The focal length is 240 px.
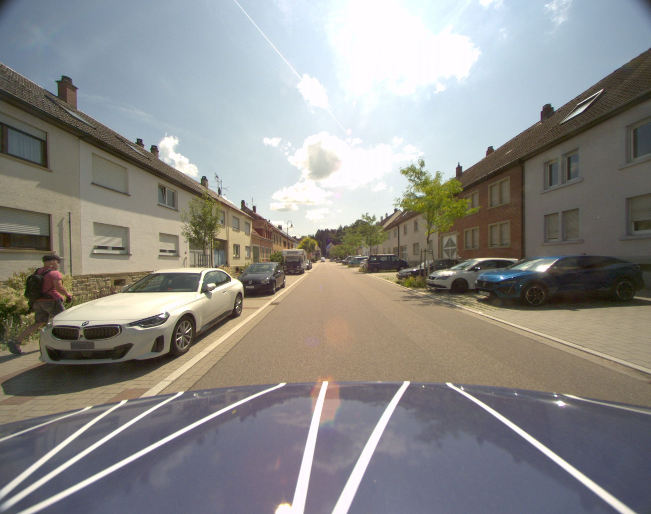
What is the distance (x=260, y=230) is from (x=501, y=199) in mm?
28553

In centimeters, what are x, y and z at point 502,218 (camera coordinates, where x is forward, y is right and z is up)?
(1643, 1205, 262)

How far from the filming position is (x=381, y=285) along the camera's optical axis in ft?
48.6

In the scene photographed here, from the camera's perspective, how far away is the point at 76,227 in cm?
944

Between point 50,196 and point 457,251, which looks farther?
point 457,251

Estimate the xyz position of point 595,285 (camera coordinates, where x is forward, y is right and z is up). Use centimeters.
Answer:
(712, 802, -85)

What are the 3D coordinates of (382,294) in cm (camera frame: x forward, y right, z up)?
(1098, 262, -172)

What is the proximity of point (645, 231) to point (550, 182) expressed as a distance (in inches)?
172

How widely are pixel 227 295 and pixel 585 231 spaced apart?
15574 mm

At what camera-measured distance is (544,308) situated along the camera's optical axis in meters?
7.29

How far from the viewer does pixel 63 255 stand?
8.95 meters

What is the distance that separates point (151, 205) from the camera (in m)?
13.4

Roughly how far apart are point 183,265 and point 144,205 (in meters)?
4.60

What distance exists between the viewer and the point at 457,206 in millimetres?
11395

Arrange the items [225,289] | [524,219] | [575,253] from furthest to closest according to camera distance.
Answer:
[524,219] → [575,253] → [225,289]

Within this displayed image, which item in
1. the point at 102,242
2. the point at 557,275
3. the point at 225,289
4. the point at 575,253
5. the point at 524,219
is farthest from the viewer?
the point at 524,219

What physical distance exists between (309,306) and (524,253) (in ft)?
46.3

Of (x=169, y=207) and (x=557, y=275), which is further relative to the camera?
(x=169, y=207)

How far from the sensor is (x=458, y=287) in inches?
395

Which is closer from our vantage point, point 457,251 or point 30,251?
point 30,251

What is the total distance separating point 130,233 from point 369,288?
12.5m

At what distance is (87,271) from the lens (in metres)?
9.70

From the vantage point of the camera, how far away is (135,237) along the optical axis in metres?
12.2
